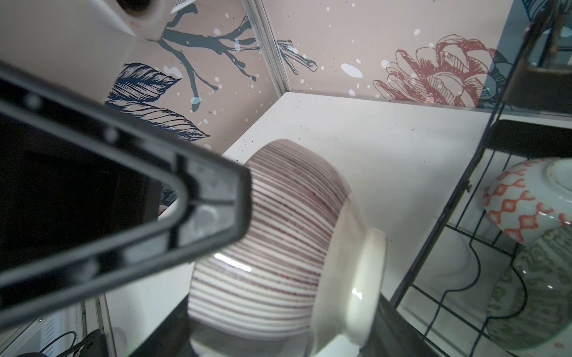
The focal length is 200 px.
**Question:** How far is the point at (237,135) located from the point at (319,327) in centimetres?
**Answer:** 67.7

**Question:** Order the point at (322,329) and the point at (494,328) by distance to the camera: which is closest?
**Answer:** point at (322,329)

**Question:** in the picture how much farther away the point at (322,65) is than the point at (319,327)
(Unit: centimetres)
**Answer:** 52.3

**Question:** I'd like the distance from the camera to the point at (332,259). (Unit: centimetres)
**Answer:** 7.3

**Question:** What's the spatial distance between the point at (322,329) and the point at (322,65) in centimetres?
**Answer:** 64.2

**Question:** the point at (504,47) vs the point at (237,135), which is further away
**Answer:** point at (237,135)

